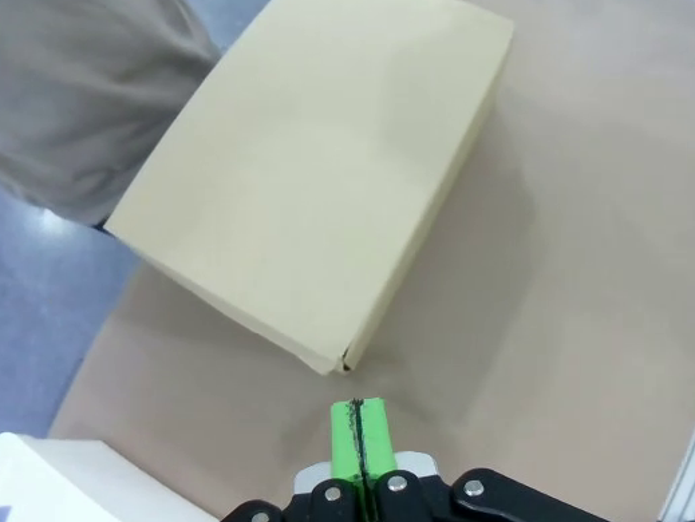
- Find the distance between pixel column 417, row 35 and pixel column 394, row 356. Answer in inches. No need to be exact. Don't use digits.
- Eleven inches.
- Distance of pixel column 114, row 447 from the lens? Answer in inches. No need to be exact. Don't use digits.
- Seventeen inches.
- What is the depth value of pixel column 551, row 39? Answer in inches. No need to be exact. Don't use digits.
- Twenty-one inches.
